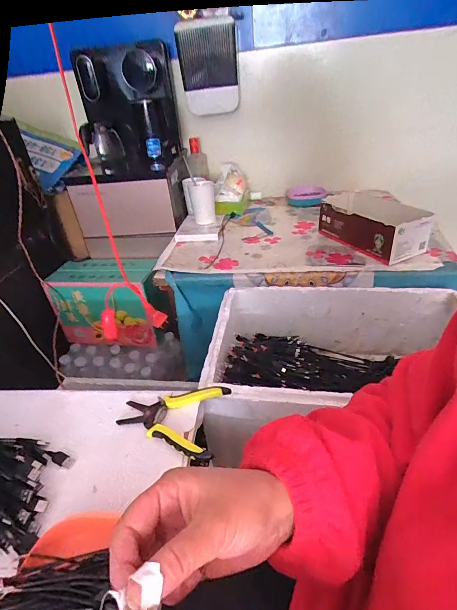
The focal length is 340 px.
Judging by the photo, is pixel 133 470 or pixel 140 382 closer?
pixel 133 470

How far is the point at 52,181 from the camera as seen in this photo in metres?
1.077

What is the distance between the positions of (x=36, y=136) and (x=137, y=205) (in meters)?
0.453

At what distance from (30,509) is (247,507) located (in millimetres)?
314

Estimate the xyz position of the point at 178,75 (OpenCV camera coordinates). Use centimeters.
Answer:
(-14.9, -68.1, 102.0)

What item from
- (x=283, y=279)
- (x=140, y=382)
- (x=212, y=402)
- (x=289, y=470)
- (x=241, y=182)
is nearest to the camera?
(x=289, y=470)

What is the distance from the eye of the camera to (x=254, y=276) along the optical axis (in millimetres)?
812

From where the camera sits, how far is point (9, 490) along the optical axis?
0.415m

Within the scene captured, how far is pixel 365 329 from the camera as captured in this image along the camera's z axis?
0.823 meters

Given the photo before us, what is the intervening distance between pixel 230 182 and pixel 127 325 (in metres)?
0.560

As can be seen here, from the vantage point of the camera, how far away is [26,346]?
895 mm

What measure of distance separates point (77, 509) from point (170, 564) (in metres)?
0.280

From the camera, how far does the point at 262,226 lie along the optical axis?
41.06 inches

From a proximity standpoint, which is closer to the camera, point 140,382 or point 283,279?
point 283,279

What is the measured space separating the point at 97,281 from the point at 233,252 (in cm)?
42.4

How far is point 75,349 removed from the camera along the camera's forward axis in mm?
1132

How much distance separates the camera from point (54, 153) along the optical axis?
1137 mm

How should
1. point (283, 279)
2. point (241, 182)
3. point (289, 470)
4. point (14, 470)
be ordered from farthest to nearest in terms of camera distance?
point (241, 182) → point (283, 279) → point (14, 470) → point (289, 470)

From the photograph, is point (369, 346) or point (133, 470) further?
point (369, 346)

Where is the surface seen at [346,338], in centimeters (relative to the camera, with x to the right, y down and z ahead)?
(29.1, 8.3, 84.5)

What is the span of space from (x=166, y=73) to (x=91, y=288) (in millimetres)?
679

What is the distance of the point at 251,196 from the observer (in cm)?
120.5

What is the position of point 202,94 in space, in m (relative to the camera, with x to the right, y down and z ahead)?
(-0.079, -0.634, 1.034)
